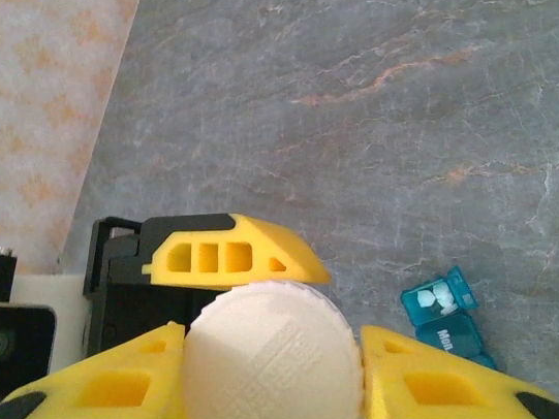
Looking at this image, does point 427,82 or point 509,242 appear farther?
point 427,82

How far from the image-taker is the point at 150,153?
0.554 m

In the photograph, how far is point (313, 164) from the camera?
398mm

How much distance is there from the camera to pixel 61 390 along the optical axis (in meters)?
0.065

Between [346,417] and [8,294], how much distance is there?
0.386 feet

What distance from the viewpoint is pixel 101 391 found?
71 mm

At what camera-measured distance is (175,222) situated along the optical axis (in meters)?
0.153

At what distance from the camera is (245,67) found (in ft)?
1.534

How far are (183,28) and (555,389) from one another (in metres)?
0.556

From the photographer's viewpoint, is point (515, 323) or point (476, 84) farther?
point (476, 84)

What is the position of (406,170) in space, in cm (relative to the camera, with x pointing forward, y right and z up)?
(34.3, 10.8, 3.3)

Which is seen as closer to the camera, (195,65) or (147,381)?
(147,381)

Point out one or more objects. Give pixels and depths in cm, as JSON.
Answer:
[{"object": "ribbed white cap", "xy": [274, 350], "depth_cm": 8.2}]

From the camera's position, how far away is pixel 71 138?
69.1cm

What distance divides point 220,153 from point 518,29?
1.029 ft

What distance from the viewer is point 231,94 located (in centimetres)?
47.5

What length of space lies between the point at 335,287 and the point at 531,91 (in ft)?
0.727

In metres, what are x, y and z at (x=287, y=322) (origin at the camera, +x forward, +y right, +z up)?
(0.083, 0.002, -0.023)
